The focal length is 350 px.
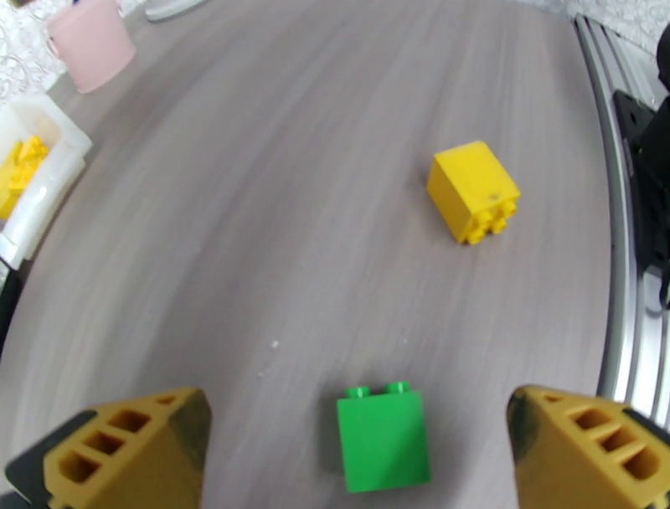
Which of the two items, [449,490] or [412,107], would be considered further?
[412,107]

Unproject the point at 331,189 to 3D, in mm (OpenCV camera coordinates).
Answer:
(-12, -31, 199)

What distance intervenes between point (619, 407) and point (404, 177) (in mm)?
166

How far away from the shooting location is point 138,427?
0.07 m

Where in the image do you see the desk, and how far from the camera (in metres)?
[276, 185], 0.202 metres

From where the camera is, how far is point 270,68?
0.26 meters

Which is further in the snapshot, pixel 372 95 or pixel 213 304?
pixel 372 95

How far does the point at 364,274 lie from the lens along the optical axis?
17.6 cm

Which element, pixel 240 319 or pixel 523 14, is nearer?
pixel 240 319

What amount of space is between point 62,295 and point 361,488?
0.23 m

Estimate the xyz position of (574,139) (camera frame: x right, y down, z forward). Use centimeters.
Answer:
(17.0, -7.9, 21.6)

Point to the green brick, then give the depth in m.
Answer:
[384, 448], 0.111 m

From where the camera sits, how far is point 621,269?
174 millimetres

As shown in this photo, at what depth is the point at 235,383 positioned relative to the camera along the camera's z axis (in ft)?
0.50

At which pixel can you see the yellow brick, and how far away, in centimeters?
[471,192], 15.8 centimeters

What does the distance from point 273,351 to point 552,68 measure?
0.33 m

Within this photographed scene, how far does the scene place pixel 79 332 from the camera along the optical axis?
0.16 m

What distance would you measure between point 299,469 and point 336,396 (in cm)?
4.1

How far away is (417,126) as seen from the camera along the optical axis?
21.9 centimetres

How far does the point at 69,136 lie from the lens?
18.7 cm
